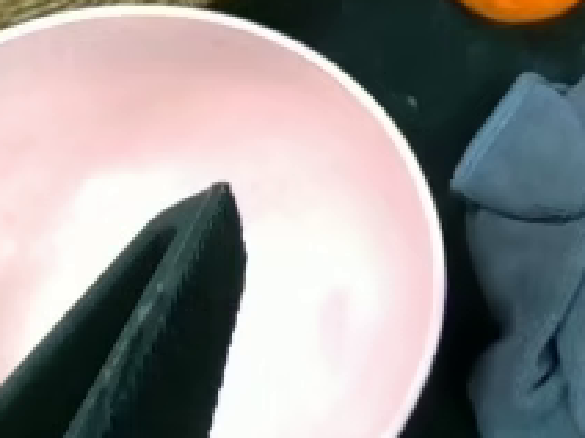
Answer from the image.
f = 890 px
For this image, determine the depth of point (84, 188). Give it in centimeters.
28.8
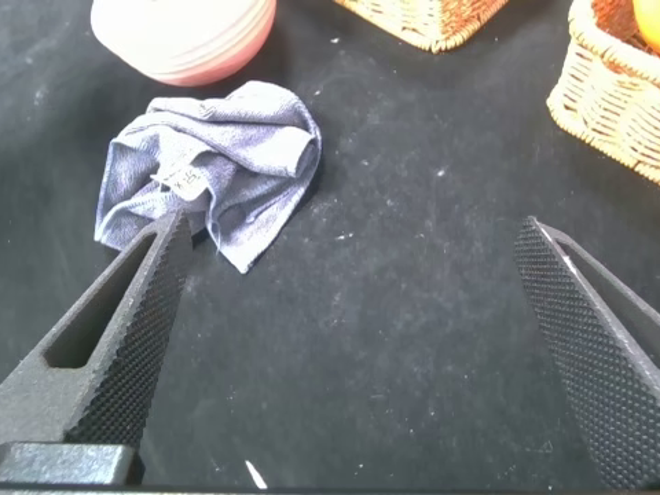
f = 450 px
For this image, determine the depth of point (488, 101). Give it in centimeters.
30.3
